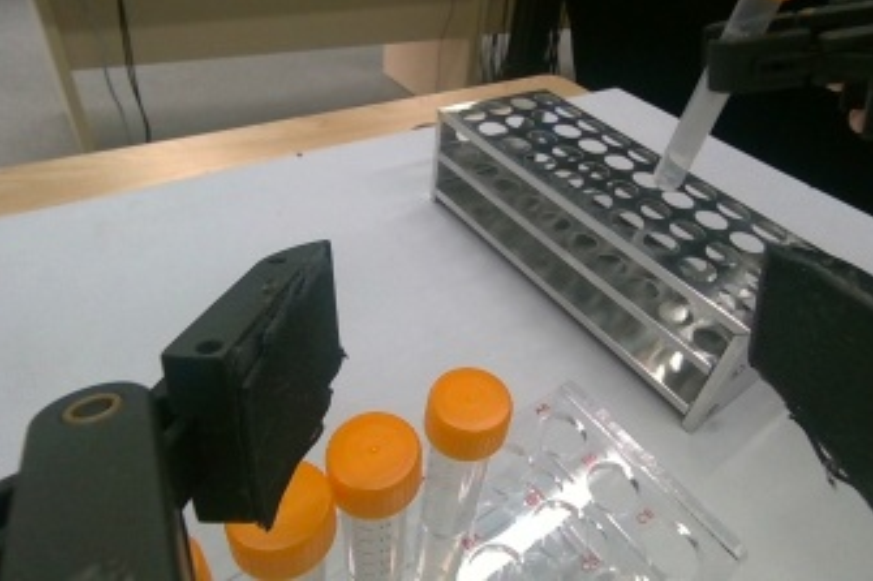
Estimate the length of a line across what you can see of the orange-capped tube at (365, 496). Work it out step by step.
Physical size ≈ 1.6 cm
Opposite edges: (334, 496), (413, 496)
Size in pixels = 413 − 334 = 79 px
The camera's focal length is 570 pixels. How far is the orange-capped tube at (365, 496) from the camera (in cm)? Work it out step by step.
Depth = focal length × physical size / size in pixels = 570 × 1.6 / 79 = 11.5 cm
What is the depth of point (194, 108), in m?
1.91
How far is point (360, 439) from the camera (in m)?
0.12
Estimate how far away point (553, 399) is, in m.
0.20
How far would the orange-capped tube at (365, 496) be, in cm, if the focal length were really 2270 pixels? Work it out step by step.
Depth = focal length × physical size / size in pixels = 2270 × 1.6 / 79 = 46.0 cm
